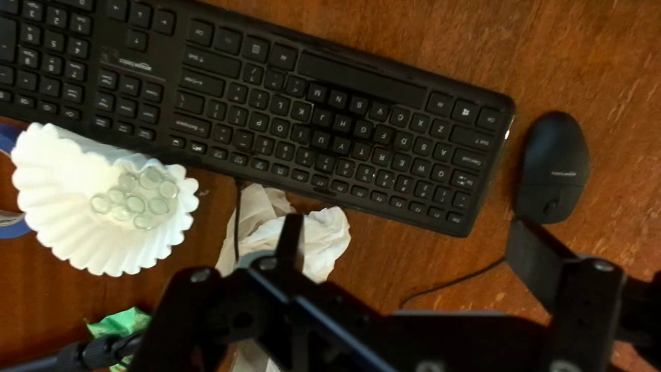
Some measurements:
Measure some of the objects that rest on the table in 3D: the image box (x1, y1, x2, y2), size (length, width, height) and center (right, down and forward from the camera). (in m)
white coffee filter: [11, 123, 199, 276]; [0.154, 0.117, 0.053]; [-0.201, 0.015, 0.354] m

